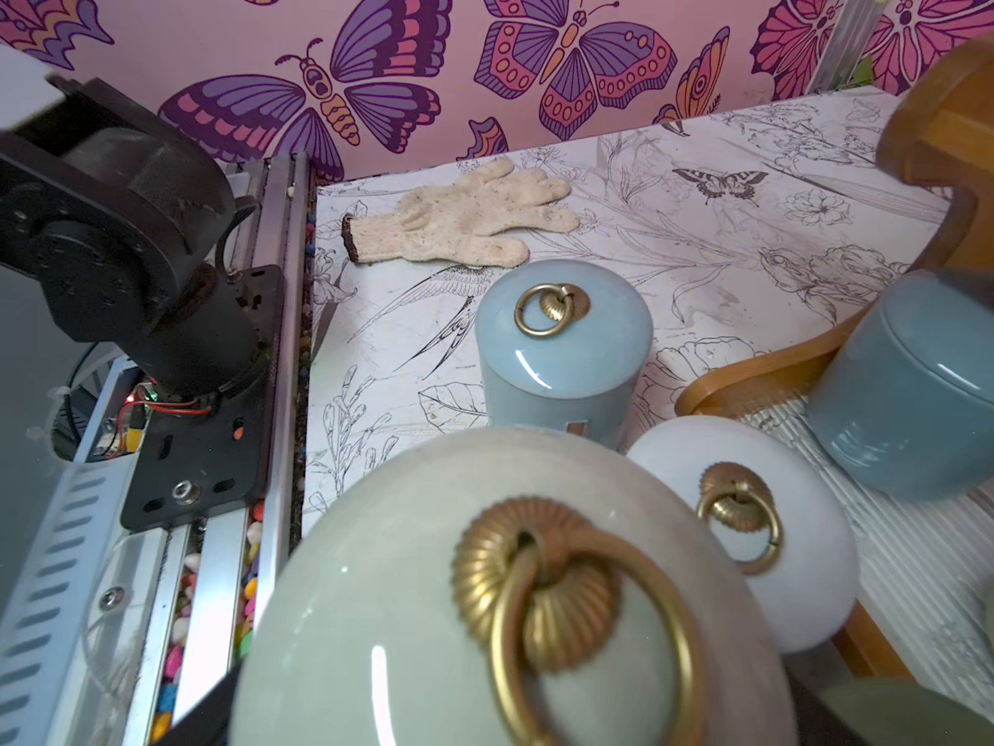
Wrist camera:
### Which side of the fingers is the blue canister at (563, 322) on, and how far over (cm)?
2.2 centimetres to the right.

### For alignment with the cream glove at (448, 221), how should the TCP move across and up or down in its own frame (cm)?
5.5 centimetres to the left, 2.9 centimetres up.

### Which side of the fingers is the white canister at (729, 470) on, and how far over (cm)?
7.5 centimetres to the right.

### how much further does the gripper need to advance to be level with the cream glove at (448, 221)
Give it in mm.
329 millimetres.

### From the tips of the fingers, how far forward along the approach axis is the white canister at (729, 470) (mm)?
51 millimetres.

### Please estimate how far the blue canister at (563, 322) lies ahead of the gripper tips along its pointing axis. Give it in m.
0.100 metres.

